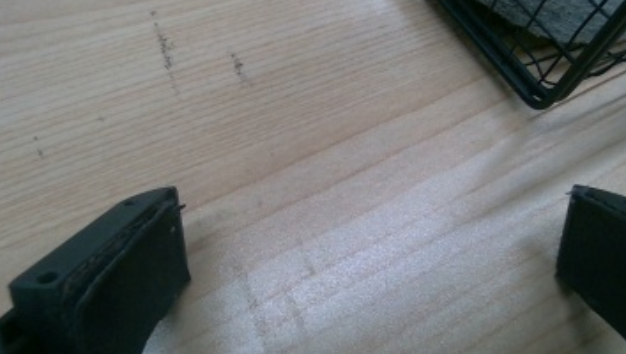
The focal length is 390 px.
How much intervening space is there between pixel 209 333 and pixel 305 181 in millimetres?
46

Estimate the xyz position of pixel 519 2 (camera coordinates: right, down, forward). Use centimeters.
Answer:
(6.0, -5.1, 10.8)

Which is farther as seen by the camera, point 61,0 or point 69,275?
point 61,0

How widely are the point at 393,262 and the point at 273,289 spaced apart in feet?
0.102

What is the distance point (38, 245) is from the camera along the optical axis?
0.105 metres

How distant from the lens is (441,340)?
0.089 metres

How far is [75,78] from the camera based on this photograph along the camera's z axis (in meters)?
0.130

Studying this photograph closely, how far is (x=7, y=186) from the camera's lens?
0.113 metres

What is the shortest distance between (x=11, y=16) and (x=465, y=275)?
17.7 cm

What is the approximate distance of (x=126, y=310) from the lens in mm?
67

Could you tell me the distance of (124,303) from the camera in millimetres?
66

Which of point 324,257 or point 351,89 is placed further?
point 351,89

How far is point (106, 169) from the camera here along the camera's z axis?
0.375ft

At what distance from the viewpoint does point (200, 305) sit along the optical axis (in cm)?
9.5

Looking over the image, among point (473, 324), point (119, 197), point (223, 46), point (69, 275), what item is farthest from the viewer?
point (223, 46)

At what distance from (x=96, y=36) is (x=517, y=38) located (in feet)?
0.475

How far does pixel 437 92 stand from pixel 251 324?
8.8 cm

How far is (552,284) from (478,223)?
0.023 m

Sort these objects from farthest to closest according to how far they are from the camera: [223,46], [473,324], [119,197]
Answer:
[223,46] → [119,197] → [473,324]

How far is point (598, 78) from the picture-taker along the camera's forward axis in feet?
0.395

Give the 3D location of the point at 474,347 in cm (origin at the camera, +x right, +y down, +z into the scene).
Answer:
(3.8, 4.0, 8.8)

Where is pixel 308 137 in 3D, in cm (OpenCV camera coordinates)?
(-0.1, -1.2, 11.6)

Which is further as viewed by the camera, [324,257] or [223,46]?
[223,46]
